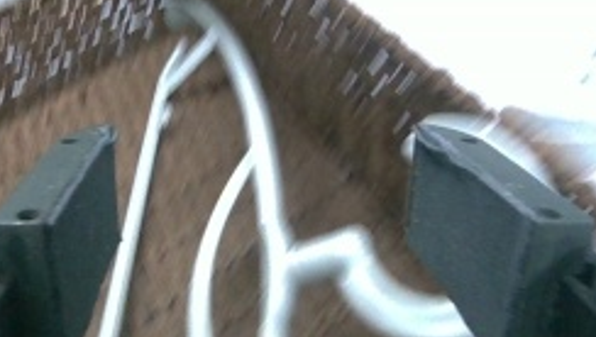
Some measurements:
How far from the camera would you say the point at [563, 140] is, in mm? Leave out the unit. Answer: 305
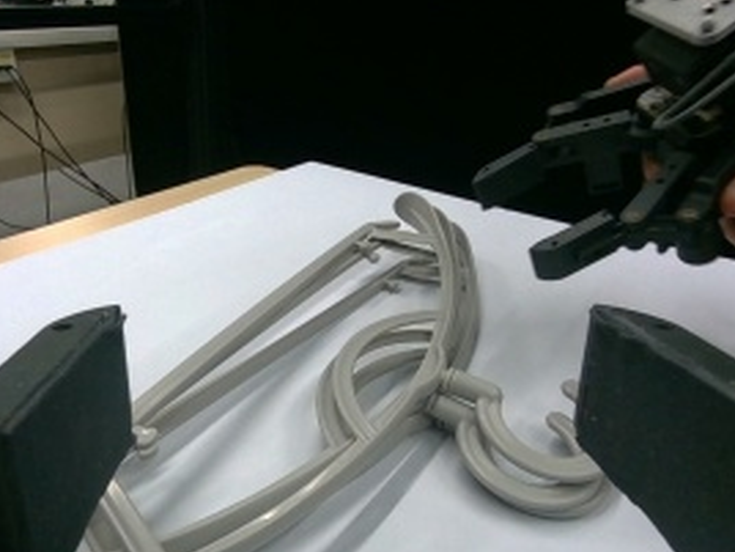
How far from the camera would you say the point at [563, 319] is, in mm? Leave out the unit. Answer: 427
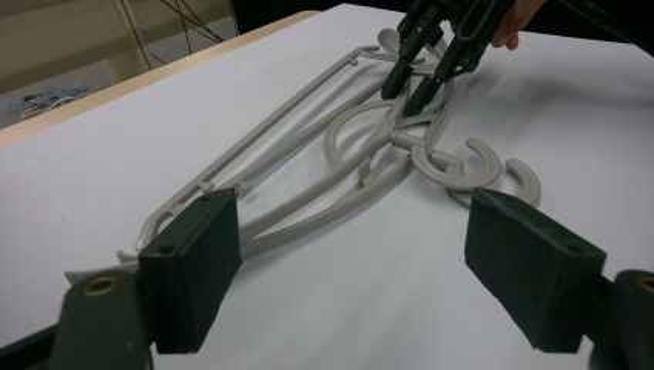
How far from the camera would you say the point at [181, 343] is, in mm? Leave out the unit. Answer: 70
